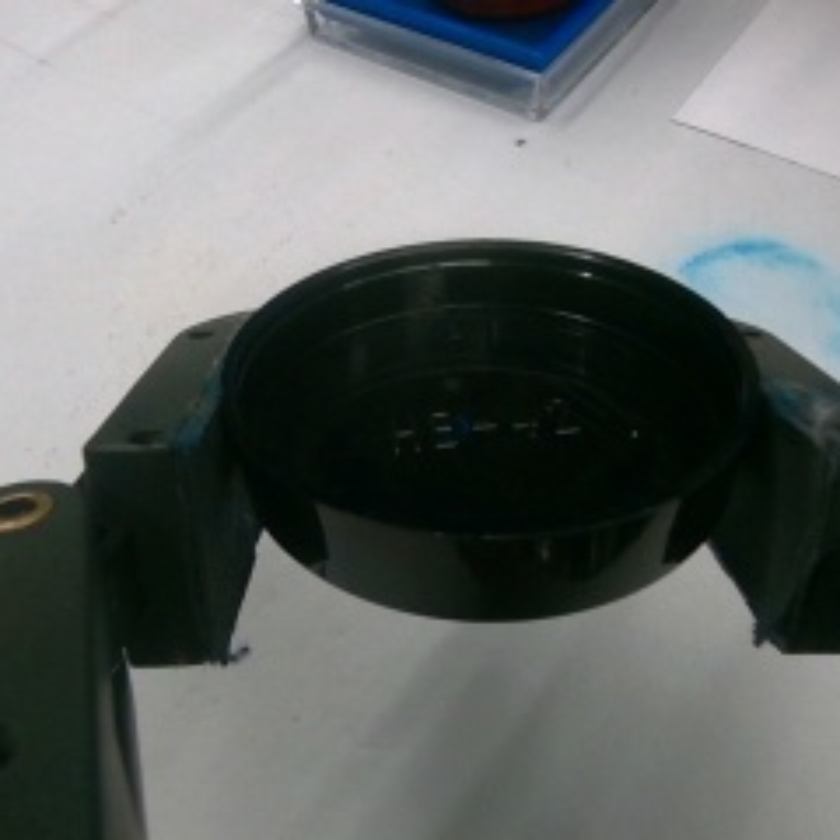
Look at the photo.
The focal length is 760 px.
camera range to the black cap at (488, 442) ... 0.102 m
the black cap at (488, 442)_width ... 0.058 m
